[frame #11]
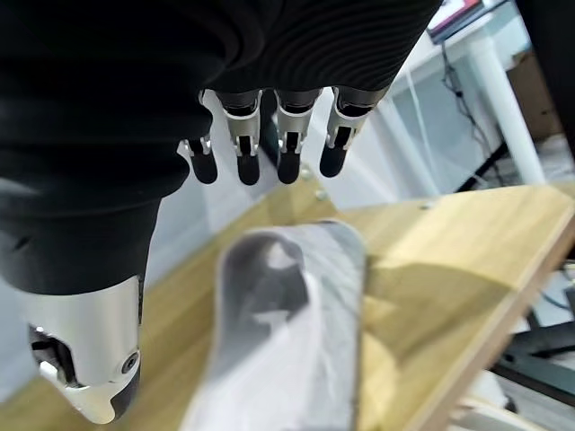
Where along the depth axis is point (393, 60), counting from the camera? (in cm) 7.6cm
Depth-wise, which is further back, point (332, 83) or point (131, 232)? point (332, 83)
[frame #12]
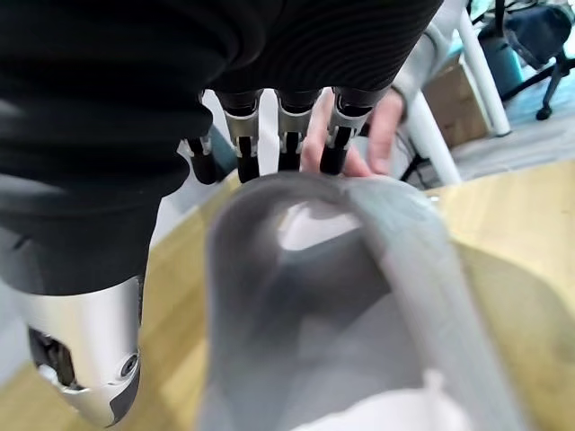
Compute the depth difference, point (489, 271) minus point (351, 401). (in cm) 3.4cm
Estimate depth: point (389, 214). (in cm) 12.4cm
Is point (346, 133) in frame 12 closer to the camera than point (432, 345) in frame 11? yep
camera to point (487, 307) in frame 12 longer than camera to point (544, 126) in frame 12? nope
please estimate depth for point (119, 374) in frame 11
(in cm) 7.7cm
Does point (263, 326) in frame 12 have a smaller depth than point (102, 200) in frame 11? nope
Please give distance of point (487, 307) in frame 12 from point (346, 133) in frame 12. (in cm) 12.0cm
